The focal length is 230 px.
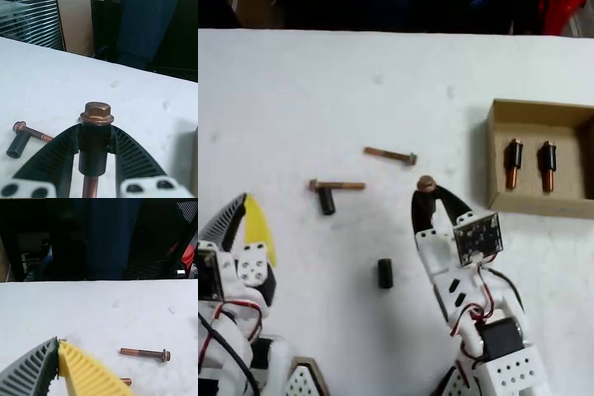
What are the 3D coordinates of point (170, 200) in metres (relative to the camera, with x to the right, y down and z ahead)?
(0.173, -0.236, 0.589)

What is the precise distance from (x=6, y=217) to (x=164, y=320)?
1192mm

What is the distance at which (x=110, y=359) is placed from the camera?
13.70 inches

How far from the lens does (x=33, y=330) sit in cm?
39.1

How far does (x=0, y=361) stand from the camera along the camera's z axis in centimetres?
33.4

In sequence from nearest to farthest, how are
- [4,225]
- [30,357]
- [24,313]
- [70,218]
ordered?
[30,357]
[24,313]
[70,218]
[4,225]

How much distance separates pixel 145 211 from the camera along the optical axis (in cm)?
59.1

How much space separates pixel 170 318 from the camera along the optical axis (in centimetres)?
42.9

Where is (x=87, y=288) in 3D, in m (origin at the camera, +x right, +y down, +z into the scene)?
(-0.026, -0.019, 0.499)

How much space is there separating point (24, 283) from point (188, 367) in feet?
1.206

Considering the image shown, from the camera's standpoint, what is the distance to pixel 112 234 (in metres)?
0.530

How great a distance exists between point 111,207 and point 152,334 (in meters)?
0.280

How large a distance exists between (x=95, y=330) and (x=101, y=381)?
0.304m

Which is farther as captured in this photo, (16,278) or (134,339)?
(16,278)

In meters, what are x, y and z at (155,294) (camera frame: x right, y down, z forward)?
(0.115, -0.006, 0.489)

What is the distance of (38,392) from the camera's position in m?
0.089

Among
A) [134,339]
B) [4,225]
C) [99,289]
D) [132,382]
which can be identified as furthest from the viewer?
[4,225]

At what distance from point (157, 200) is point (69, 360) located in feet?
1.835

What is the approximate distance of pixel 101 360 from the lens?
0.345 metres

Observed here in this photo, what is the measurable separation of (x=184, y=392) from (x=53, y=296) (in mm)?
289

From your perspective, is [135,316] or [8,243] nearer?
[135,316]

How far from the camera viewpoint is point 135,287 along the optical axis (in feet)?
1.663

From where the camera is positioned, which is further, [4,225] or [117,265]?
[4,225]
